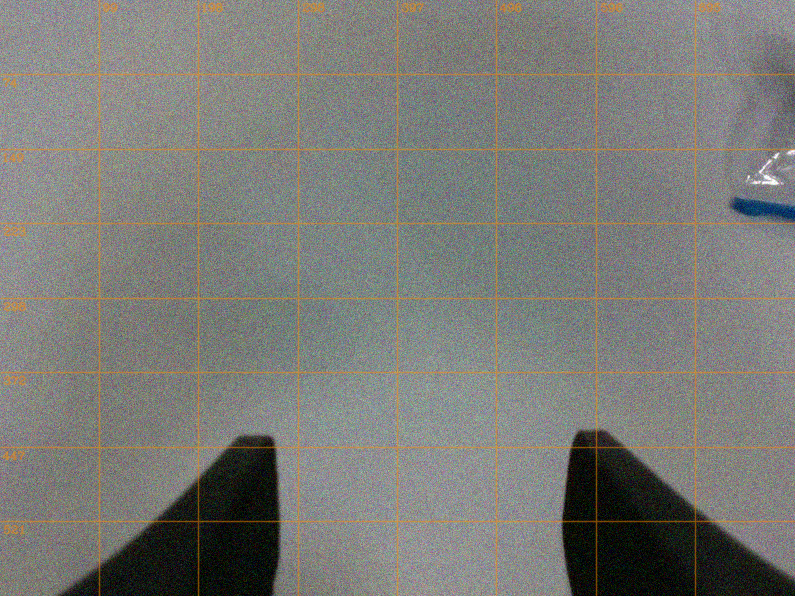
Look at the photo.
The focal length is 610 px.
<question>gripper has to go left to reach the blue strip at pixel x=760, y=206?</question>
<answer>no</answer>
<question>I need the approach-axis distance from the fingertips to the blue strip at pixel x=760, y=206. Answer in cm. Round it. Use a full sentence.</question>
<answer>The forward offset of the blue strip at pixel x=760, y=206 from the gripper's fingertips along the approach axis is 20 centimeters.</answer>
